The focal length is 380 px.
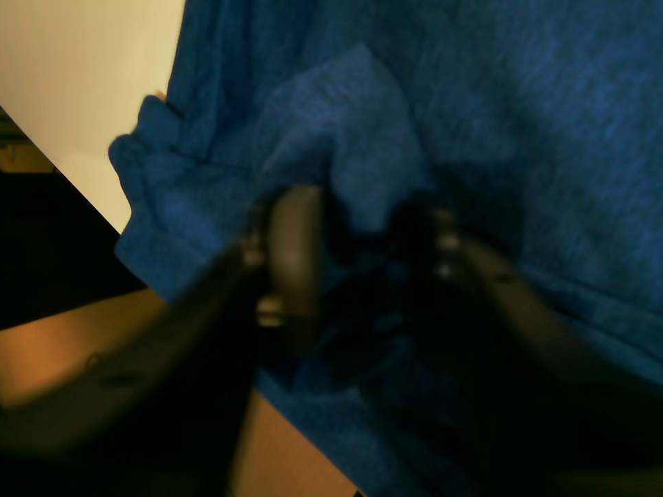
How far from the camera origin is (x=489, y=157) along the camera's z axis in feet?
0.328

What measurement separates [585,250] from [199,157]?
0.151 m

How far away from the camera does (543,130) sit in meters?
0.104

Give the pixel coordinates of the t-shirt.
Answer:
[358, 158]

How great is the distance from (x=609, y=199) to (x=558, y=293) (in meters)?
0.030

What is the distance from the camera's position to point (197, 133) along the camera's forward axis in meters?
0.170

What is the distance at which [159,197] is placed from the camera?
17.4cm

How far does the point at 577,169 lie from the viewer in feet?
0.330

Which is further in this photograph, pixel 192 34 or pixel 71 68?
pixel 71 68

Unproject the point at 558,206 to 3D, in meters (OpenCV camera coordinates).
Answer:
(0.062, -0.012, 0.098)

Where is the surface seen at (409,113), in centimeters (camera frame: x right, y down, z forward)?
(2.3, -3.9, 10.9)

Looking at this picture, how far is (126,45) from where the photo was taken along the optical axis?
21.7 cm

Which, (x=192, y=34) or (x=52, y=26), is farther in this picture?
(x=52, y=26)

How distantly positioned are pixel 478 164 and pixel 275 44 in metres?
0.091

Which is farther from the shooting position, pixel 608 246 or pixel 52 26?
pixel 52 26

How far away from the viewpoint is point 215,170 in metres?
0.166

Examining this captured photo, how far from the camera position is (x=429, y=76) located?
10.5 centimetres

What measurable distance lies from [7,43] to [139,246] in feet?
0.774
